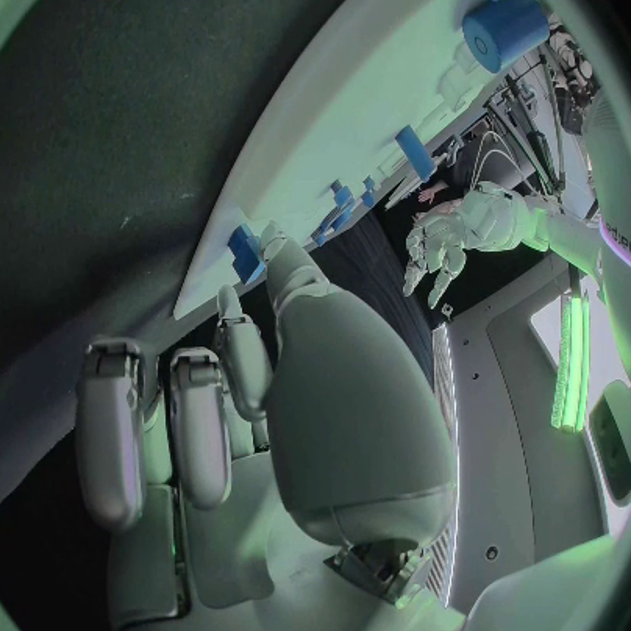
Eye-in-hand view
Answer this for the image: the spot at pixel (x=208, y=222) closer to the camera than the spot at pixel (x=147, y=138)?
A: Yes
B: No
B
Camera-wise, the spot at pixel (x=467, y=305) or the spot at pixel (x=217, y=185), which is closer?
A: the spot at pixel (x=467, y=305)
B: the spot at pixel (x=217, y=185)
B
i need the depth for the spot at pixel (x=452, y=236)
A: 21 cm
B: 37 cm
B
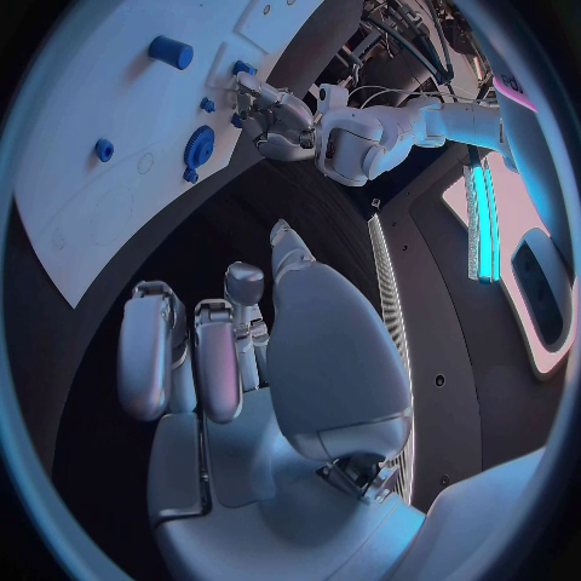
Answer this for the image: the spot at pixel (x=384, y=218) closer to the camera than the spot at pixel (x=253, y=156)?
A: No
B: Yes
A
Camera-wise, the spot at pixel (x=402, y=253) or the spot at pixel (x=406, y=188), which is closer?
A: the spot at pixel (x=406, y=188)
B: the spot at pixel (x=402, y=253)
B
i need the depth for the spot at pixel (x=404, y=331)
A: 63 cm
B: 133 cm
B
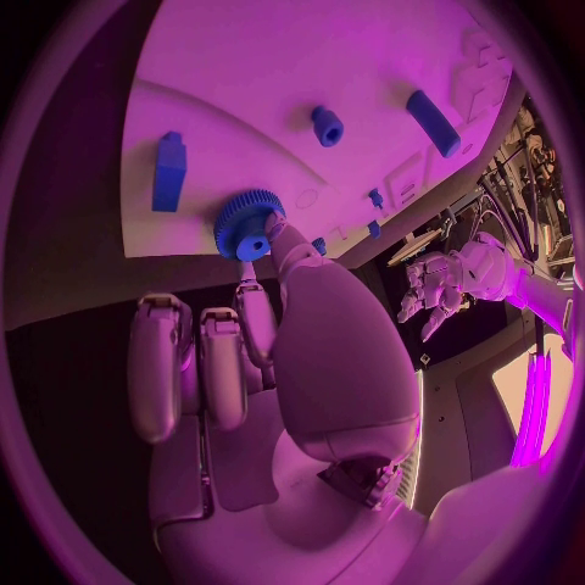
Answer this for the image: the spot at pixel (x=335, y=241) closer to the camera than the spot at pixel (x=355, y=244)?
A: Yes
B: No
A
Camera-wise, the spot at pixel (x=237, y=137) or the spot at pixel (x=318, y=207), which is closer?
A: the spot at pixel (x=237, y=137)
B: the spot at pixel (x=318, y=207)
A
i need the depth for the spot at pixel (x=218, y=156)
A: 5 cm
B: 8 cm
B
